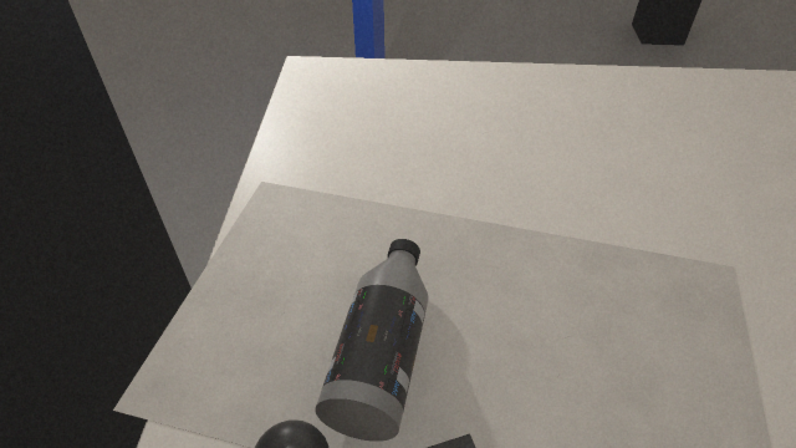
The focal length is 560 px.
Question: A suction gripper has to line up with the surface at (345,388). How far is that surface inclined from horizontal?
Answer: 17 degrees.

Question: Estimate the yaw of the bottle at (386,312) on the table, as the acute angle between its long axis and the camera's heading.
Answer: 12 degrees.

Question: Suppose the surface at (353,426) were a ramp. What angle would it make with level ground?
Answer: 90 degrees.

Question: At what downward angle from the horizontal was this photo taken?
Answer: 46 degrees.

